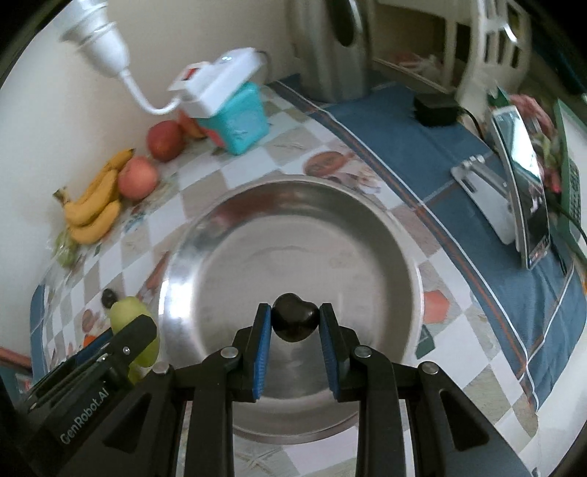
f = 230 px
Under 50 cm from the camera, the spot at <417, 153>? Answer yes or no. Yes.
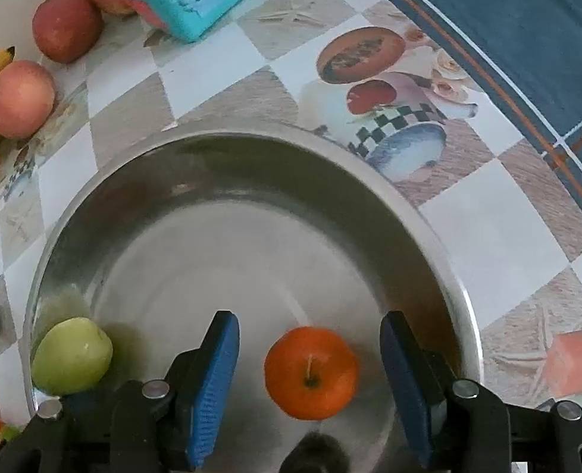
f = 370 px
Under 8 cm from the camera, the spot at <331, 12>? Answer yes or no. No.
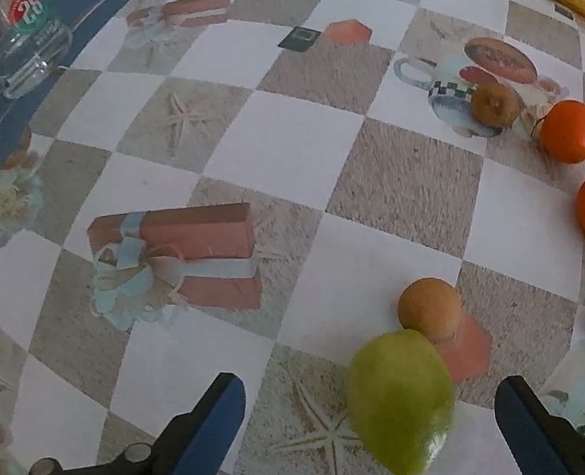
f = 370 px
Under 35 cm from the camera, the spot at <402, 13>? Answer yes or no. Yes.
